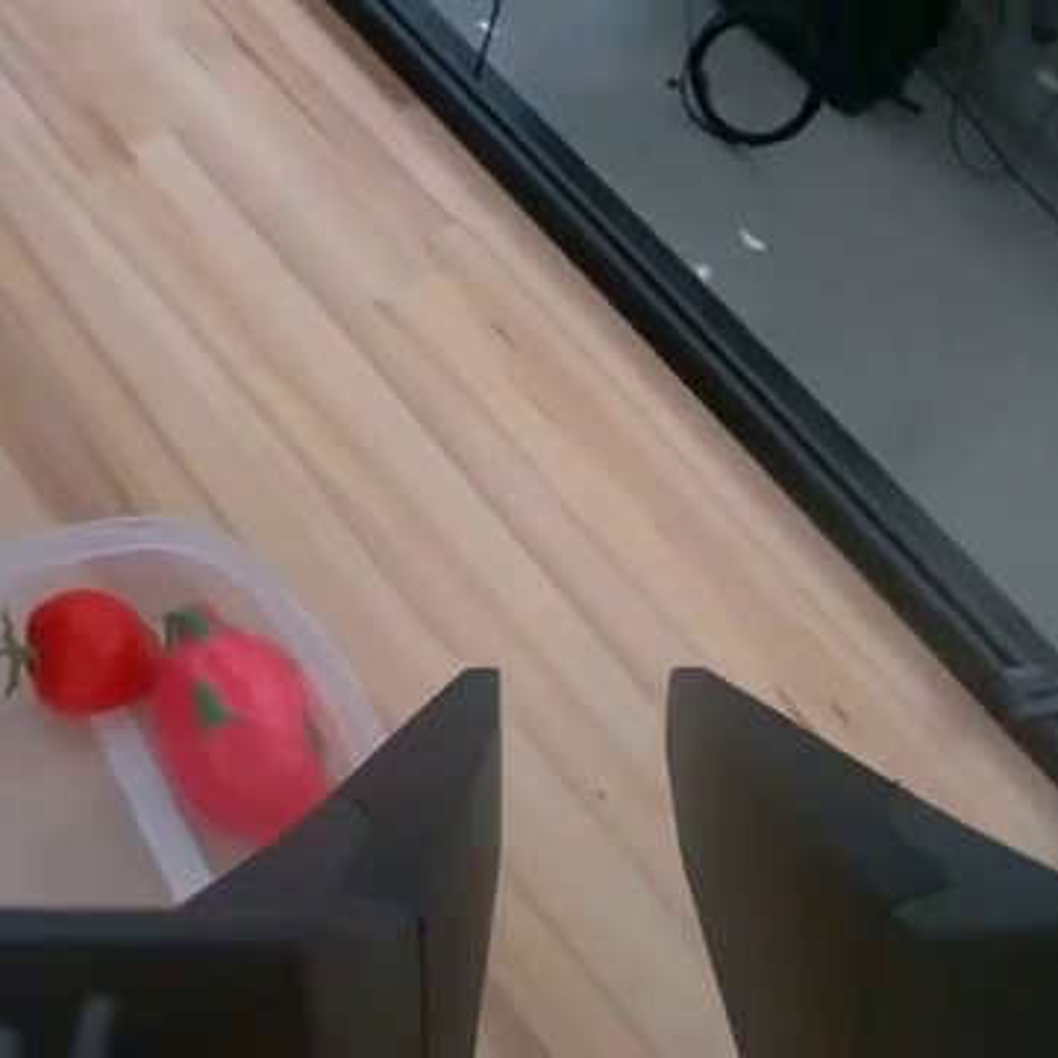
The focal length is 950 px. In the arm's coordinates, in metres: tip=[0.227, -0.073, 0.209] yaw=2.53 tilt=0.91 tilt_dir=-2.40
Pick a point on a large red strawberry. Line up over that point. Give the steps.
Large red strawberry: at (230, 700)
Spot straight below the gripper: (342, 940)
Offset right in the picture ≈ -0.045 m
Offset up in the picture ≈ 0.057 m
Picture right, in the arm's axes = (cos(yaw), sin(yaw)) = (cos(2.53), sin(2.53)) = (-0.819, 0.574)
Picture up, in the arm's axes = (-sin(yaw), cos(yaw)) = (-0.574, -0.819)
Move = offset right * picture right + offset up * picture up = -0.045 * (-0.819, 0.574) + 0.057 * (-0.574, -0.819) = (0.004, -0.073) m
Target = tip + move = (0.227, -0.073) + (0.004, -0.073) = (0.231, -0.146) m
Length of the move = sqrt(0.004^2 + (-0.073)^2) = 0.073 m
Lined up to begin with (within 0.02 m)? 0.073 >= 0.02, so no
